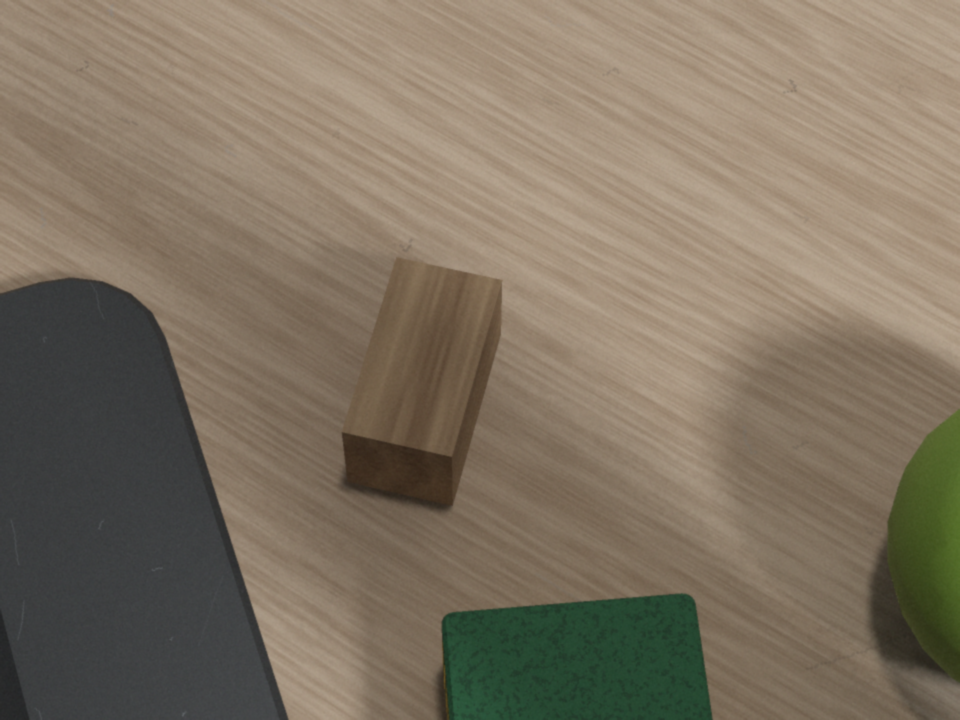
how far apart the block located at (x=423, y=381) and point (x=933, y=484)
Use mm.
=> 120
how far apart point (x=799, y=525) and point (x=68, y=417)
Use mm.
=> 176
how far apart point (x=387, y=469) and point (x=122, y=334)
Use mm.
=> 75
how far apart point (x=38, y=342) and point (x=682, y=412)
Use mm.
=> 158
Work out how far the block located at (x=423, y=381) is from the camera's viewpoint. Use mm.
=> 516
